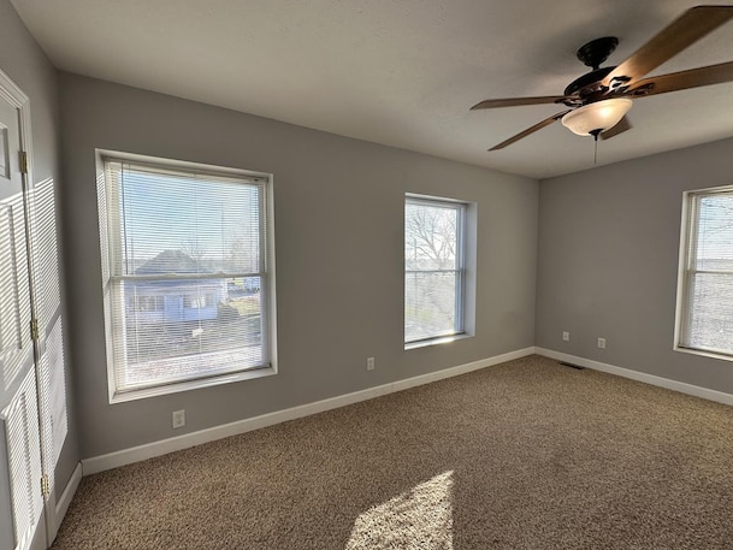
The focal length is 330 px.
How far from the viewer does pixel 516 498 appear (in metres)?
1.91

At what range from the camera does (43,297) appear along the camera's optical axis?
1.60 metres

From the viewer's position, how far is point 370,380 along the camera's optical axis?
324 centimetres

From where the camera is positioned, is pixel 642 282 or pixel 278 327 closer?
pixel 278 327

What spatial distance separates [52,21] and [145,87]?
23.7 inches

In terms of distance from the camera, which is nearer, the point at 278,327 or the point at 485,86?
the point at 485,86

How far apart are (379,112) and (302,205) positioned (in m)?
0.94

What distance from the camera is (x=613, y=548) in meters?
1.59

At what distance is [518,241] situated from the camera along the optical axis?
14.5 ft

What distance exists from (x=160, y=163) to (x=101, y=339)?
1.24 metres

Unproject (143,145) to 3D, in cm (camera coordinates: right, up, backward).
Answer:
(-146, 86, -214)

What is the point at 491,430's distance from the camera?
2.68 m

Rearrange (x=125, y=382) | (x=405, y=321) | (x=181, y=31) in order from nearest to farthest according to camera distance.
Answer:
1. (x=181, y=31)
2. (x=125, y=382)
3. (x=405, y=321)

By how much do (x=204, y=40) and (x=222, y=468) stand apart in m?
2.52

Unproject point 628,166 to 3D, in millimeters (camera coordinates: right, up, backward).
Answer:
(2943, 1219, -3756)

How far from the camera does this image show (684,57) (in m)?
1.83

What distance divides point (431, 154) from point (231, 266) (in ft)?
7.65

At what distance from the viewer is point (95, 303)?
204 cm

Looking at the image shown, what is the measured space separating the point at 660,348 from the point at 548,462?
2.37m

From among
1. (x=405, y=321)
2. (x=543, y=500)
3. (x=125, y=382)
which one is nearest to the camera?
(x=543, y=500)

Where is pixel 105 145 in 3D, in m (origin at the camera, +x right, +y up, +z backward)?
(-1.63, 0.81, -2.03)

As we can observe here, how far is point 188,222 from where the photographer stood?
240cm

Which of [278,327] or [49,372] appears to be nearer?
[49,372]
